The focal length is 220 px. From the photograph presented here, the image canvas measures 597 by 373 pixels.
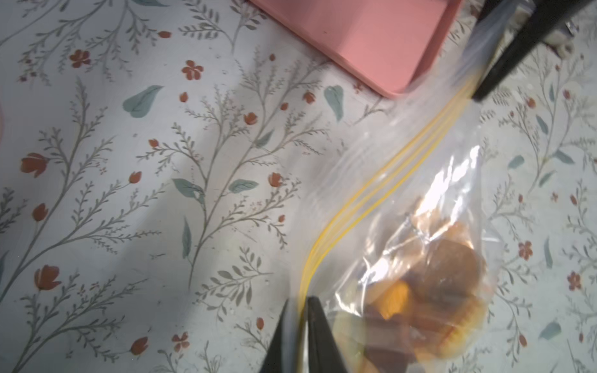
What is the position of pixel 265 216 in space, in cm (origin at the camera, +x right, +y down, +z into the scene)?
(-2.7, 2.3, 17.6)

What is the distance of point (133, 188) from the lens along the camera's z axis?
0.163 m

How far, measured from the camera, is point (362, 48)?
0.209 metres

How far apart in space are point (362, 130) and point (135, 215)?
7.78 inches

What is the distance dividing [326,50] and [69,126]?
213 millimetres

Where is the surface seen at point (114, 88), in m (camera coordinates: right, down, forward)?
(-0.144, -0.072, 0.170)

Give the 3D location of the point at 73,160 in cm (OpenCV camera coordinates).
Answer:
(-16.4, -1.8, 15.9)

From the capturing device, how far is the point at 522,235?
214 millimetres

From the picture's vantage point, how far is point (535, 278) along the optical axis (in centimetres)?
21.0

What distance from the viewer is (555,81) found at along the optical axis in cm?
25.0

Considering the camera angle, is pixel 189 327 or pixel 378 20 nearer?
pixel 189 327

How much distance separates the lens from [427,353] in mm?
180

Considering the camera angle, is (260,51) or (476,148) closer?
(260,51)

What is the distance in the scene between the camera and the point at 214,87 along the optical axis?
0.184m

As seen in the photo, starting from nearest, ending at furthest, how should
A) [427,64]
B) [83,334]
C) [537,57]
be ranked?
[83,334] → [427,64] → [537,57]

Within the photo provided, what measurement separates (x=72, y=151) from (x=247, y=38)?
0.526ft

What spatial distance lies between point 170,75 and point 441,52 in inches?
10.49

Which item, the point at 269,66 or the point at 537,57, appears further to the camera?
the point at 537,57

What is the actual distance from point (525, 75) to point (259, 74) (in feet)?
0.985

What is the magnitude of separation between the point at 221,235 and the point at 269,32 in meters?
0.174

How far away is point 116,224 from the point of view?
6.24 inches

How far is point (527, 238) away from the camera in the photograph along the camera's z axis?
0.215 metres

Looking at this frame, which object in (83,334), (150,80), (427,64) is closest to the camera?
(83,334)
